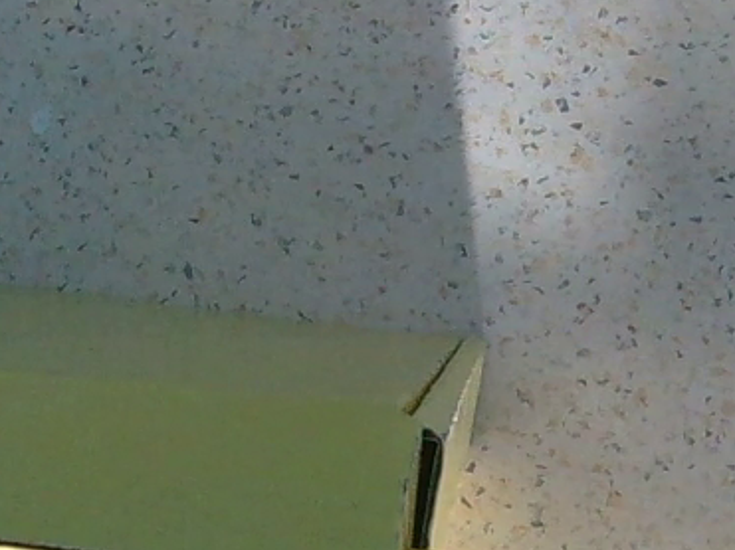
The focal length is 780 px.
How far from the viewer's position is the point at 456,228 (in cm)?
23.0

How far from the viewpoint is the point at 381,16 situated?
241mm

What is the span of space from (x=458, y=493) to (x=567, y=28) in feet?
0.461

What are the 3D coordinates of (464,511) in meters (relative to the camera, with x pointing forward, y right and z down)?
(0.220, 0.028, 0.068)

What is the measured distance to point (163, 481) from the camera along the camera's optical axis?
0.332ft

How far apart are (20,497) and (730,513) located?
186 mm

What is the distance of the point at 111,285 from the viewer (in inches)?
9.70

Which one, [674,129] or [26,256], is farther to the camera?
[26,256]

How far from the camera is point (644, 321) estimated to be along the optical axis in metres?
0.218

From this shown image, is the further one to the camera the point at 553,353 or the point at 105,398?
the point at 553,353

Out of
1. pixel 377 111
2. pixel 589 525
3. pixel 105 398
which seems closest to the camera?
pixel 105 398

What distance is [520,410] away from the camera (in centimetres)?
22.1

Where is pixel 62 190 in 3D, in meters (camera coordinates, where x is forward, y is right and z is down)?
(0.254, -0.098, -0.027)

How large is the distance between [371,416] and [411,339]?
0.095 m

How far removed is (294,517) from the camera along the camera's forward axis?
0.094 meters

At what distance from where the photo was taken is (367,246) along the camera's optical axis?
234 mm

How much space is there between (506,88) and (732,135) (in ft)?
0.216

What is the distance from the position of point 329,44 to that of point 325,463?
169mm

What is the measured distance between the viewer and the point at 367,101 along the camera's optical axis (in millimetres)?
239

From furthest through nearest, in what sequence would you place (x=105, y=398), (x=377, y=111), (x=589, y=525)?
(x=377, y=111)
(x=589, y=525)
(x=105, y=398)

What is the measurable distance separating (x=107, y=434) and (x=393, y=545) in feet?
0.160

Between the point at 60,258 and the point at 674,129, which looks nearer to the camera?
the point at 674,129

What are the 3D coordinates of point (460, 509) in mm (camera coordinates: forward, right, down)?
(220, 27, 68)
